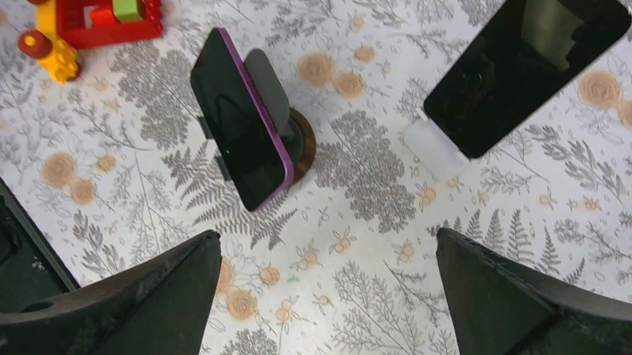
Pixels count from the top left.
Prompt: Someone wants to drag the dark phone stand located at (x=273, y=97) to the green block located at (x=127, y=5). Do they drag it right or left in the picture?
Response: left

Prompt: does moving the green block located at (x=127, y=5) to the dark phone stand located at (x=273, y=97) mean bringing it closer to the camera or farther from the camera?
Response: closer

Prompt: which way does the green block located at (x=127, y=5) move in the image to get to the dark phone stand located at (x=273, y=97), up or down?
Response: down

